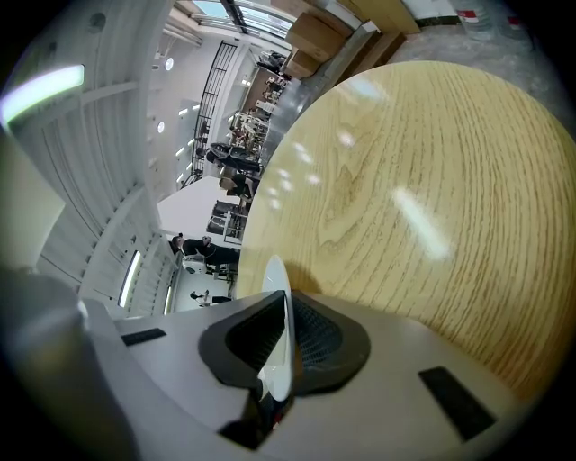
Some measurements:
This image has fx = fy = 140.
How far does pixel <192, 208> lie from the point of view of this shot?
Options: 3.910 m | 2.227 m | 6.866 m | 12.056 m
3.910 m
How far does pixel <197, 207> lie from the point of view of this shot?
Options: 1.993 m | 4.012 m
4.012 m
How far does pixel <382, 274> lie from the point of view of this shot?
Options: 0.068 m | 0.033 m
0.068 m
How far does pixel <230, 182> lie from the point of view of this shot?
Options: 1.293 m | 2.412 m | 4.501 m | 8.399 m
2.412 m
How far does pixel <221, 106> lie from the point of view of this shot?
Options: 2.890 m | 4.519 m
4.519 m
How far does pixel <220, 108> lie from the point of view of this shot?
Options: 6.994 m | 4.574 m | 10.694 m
4.574 m
